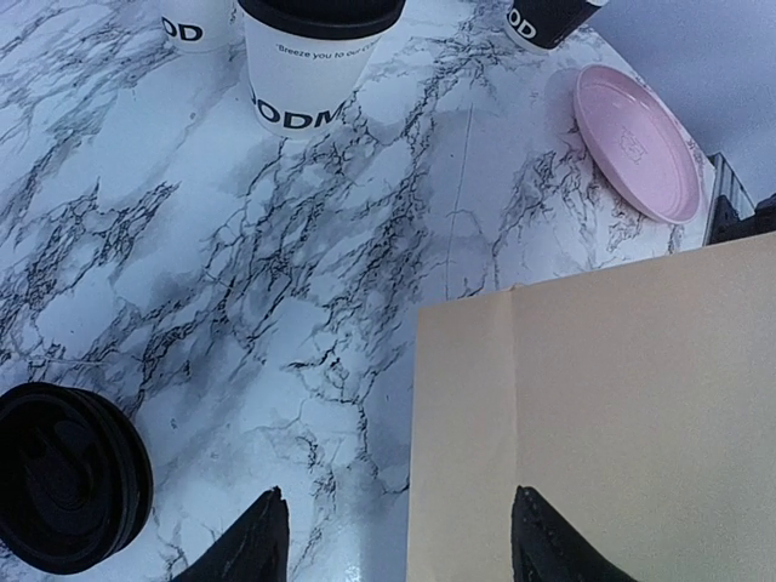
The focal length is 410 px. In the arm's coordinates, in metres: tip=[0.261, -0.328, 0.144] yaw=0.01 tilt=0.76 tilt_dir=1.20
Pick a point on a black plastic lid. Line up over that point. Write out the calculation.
Black plastic lid: at (311, 18)
Where the gripper would land: (320, 454)
Gap right in the picture: about -0.031 m
Gap up in the picture: about 0.189 m
Picture right, in the arm's axes = (cos(yaw), sin(yaw)) = (cos(0.01), sin(0.01)) = (1.000, 0.010)
Picture up, in the arm's axes = (-sin(yaw), cos(yaw)) = (-0.010, 1.000)
Move = gap right * picture right + gap up * picture up = -0.031 * (1.000, 0.010) + 0.189 * (-0.010, 1.000) = (-0.033, 0.189) m
Goal = tip + move = (0.261, -0.328) + (-0.033, 0.189) = (0.228, -0.139) m
Distance to move = sqrt((-0.033)^2 + 0.189^2) = 0.192 m
Lined up already (within 0.02 m)? 0.192 >= 0.02, so no
